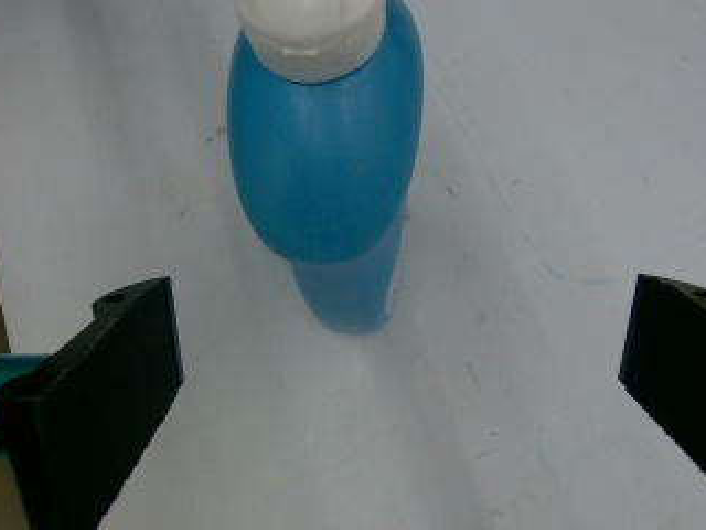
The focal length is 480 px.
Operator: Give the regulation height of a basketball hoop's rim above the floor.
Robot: 10 feet (about 3.05 metres)
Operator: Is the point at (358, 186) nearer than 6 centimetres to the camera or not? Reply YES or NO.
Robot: NO
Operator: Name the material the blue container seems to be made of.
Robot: Plastic
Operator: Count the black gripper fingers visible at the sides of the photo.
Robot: There are two black gripper fingers.
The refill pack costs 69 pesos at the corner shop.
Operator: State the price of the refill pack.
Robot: 69 pesos
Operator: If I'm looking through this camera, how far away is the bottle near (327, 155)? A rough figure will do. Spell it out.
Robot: eleven centimetres
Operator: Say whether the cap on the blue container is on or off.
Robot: The cap is on.
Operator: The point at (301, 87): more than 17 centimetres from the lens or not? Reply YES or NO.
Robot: NO
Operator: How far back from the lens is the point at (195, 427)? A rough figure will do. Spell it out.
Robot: twenty-six centimetres
